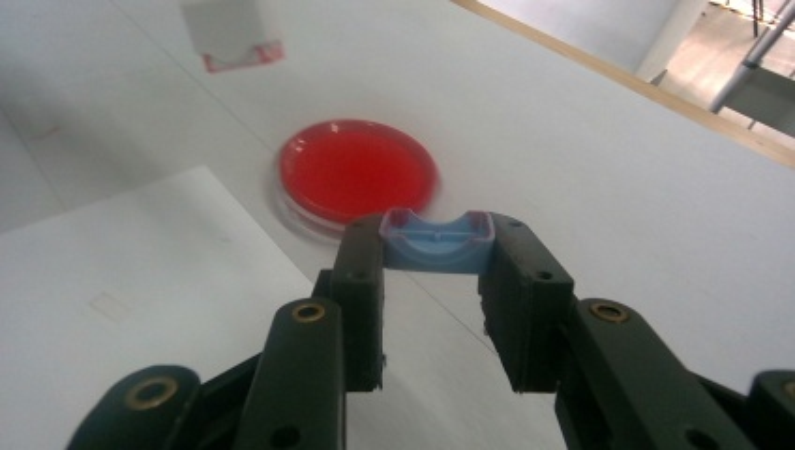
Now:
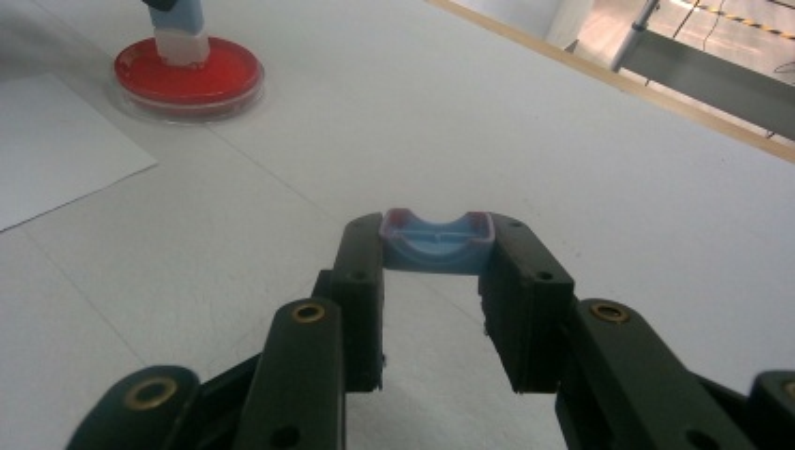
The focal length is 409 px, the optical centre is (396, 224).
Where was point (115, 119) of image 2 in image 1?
[277, 235]
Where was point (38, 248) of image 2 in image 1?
out of view
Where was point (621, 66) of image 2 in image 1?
[724, 106]
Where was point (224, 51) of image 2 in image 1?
[389, 143]
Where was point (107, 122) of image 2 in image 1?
[269, 241]
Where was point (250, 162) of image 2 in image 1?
[438, 310]
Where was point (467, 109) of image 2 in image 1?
[665, 224]
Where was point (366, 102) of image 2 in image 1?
[548, 211]
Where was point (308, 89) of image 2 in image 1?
[479, 189]
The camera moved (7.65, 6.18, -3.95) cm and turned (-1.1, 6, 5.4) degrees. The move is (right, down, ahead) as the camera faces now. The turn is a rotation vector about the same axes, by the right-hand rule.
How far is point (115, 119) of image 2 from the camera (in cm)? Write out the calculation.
In image 1: (277, 235)
Lens distortion: small
With the camera's turn undone = (277, 235) rotated by (1.1, -6, -5.4) degrees = (230, 241)
Parallax in y = 241 - 119 = 122 px
Pixels from centre = 241 - 224 = 17 px
Depth = (focal length × move down - pixels from centre × move ahead) / parallax = (409 × 6.18 - 17 × (-3.95)) / 122 = (2527.62 - (-67.15)) / 122 = 2594.77 / 122 = 21.3 cm
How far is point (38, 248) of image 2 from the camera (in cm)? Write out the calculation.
In image 1: out of view, so can't triangulate
Estimated depth ≈ 15.2 cm
